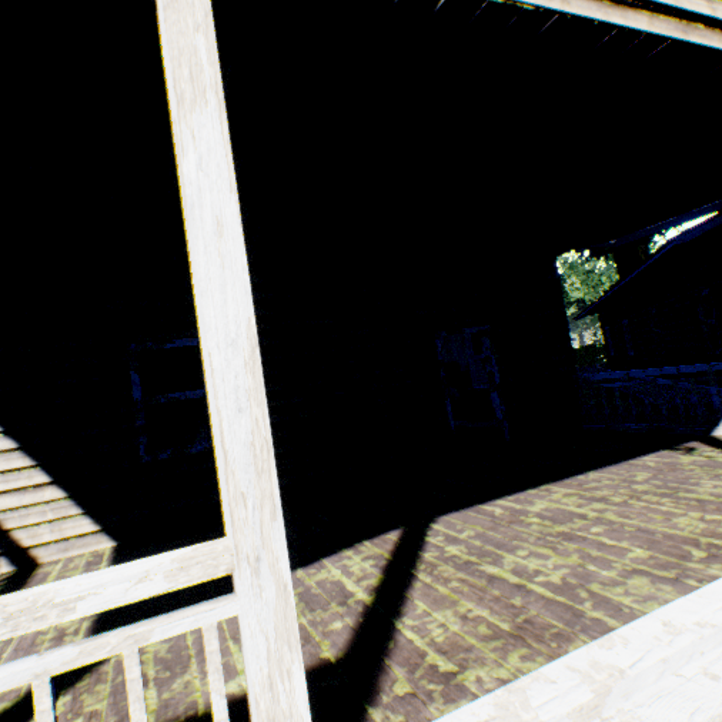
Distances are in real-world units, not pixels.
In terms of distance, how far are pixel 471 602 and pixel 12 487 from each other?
5410 millimetres

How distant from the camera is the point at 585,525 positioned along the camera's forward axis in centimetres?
430

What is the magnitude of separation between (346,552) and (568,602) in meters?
2.02

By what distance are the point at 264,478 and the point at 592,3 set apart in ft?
10.9

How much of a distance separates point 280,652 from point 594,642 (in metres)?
1.75

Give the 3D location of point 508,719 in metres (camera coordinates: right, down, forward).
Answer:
(0.62, 1.53, 2.01)

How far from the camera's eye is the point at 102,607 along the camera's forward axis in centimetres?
147

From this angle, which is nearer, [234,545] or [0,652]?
[234,545]

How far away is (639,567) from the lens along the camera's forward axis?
134 inches

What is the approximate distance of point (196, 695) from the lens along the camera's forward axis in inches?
99.3

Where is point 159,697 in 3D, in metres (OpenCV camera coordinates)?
(-1.16, 1.91, 2.55)

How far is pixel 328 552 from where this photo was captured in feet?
14.6

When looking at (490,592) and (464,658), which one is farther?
(490,592)

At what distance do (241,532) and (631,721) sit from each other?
1877 millimetres

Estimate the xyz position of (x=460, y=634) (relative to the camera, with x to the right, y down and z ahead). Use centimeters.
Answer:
(59, 165, 282)

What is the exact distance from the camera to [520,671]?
2.43 m

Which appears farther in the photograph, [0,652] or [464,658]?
[0,652]

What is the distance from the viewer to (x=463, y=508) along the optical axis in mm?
5287

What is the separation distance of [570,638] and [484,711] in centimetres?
86

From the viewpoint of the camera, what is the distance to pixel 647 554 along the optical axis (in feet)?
11.7

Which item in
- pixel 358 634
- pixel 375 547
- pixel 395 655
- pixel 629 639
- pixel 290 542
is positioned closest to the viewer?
pixel 629 639

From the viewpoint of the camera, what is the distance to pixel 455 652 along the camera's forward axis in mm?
2647

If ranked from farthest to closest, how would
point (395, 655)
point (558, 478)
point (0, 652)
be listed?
point (558, 478)
point (0, 652)
point (395, 655)
